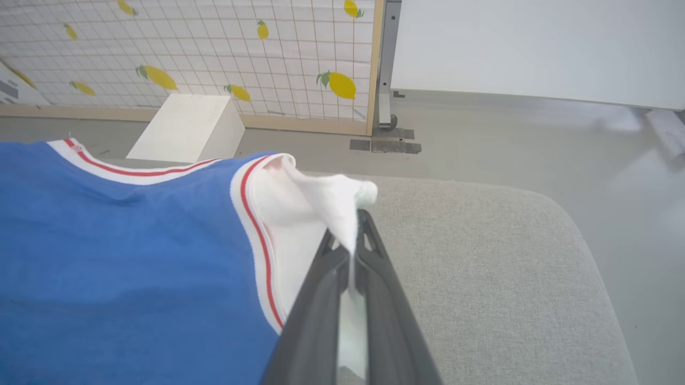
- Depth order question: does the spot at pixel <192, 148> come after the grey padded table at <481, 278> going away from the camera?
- Yes
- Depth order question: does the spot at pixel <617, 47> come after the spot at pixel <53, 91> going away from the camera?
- No
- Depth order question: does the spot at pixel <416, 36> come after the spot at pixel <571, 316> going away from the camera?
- Yes
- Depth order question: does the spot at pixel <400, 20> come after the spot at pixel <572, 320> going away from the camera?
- Yes
